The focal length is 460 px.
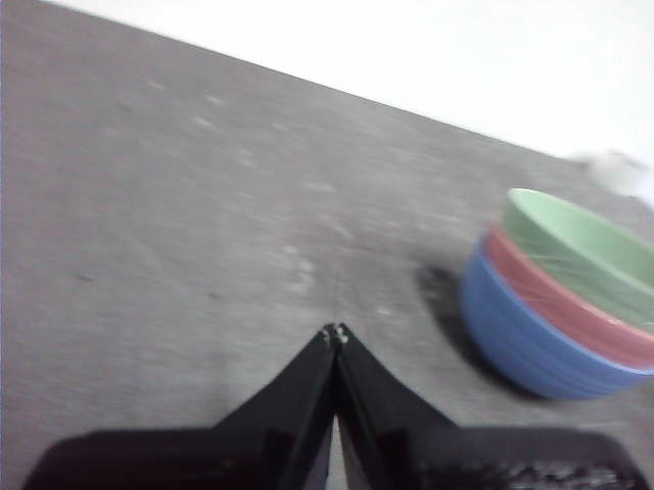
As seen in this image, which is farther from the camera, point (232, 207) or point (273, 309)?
point (232, 207)

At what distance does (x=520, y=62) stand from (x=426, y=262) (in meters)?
0.640

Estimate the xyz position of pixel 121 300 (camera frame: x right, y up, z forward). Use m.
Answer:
(-0.124, -0.032, 0.271)

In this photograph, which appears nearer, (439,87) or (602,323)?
(602,323)

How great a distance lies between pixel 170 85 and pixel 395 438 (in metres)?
0.570

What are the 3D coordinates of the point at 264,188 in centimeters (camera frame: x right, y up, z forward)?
(-6.7, 5.5, 44.2)

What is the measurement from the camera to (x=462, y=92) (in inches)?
35.83

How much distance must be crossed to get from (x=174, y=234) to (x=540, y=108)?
893mm

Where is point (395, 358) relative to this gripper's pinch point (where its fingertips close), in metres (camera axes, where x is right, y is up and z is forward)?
(0.042, -0.052, 0.189)

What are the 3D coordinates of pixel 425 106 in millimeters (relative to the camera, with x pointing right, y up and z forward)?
(177, 273, 910)

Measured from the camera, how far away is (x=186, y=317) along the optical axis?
280mm

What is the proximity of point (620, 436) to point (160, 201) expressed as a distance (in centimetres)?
39.3

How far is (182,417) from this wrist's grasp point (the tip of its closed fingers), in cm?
13.5

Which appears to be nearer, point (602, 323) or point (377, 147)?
point (602, 323)

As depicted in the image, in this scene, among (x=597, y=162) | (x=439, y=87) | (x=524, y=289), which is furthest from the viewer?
(x=597, y=162)

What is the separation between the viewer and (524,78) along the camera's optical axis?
92.3 centimetres

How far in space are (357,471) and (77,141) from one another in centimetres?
38.3

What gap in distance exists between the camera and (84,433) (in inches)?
8.10

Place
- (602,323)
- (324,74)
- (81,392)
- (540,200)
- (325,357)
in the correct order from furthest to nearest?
1. (324,74)
2. (540,200)
3. (602,323)
4. (81,392)
5. (325,357)

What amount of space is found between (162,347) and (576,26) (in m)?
0.947

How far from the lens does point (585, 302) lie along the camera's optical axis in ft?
0.886

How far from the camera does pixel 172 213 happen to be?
0.354 m

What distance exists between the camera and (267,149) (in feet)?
1.682

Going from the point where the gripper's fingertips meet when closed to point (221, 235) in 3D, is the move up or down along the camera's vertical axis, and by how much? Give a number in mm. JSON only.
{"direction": "up", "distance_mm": 35}

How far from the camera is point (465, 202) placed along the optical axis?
2.031 ft

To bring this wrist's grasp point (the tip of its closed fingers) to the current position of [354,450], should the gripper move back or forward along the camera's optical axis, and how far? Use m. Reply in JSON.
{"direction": "back", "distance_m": 0.038}

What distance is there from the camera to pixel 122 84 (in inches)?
19.76
